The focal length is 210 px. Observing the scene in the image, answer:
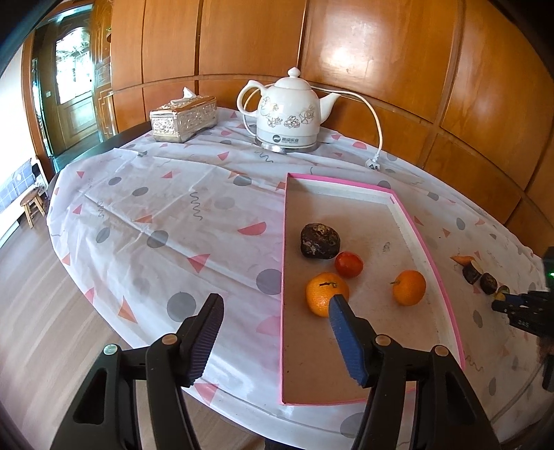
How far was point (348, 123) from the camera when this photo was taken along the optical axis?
1.587 feet

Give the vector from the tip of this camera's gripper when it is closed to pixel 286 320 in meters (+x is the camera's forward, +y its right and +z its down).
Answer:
(0.055, 0.011, 0.037)

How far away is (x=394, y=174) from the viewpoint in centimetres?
44.5

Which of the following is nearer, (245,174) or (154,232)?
(154,232)

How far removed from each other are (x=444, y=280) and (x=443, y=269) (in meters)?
0.025

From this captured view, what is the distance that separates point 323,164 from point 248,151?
15.8 cm

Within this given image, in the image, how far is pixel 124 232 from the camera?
0.789 ft

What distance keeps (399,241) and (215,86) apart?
71.3 cm

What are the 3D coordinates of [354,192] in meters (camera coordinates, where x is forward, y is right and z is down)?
(0.330, 0.130, -0.081)

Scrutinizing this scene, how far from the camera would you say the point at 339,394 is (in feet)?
0.455

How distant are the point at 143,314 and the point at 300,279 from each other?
6.74 inches

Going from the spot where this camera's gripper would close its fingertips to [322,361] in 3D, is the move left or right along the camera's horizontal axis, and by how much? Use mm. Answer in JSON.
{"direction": "right", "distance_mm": 41}

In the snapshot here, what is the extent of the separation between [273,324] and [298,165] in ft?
0.942

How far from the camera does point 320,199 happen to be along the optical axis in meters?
0.322

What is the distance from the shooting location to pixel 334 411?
13.6 centimetres

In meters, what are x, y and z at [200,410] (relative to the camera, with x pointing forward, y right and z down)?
(0.144, -0.070, 0.159)

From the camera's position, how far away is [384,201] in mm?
332

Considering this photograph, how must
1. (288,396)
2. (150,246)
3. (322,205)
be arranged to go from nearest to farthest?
(288,396) < (150,246) < (322,205)

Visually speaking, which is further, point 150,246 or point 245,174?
point 245,174

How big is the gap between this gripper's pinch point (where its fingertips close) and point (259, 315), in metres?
0.069

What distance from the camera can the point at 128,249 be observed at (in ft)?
0.732

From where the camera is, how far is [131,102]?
0.738 m

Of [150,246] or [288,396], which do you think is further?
[150,246]

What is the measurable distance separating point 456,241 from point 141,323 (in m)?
0.533

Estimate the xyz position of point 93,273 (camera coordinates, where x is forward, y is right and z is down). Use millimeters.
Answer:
(204, -242, 43)

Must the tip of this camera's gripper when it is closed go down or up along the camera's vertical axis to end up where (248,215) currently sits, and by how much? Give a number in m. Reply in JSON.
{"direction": "up", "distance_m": 0.071}

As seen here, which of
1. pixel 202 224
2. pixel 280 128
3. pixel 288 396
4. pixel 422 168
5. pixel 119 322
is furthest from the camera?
pixel 422 168
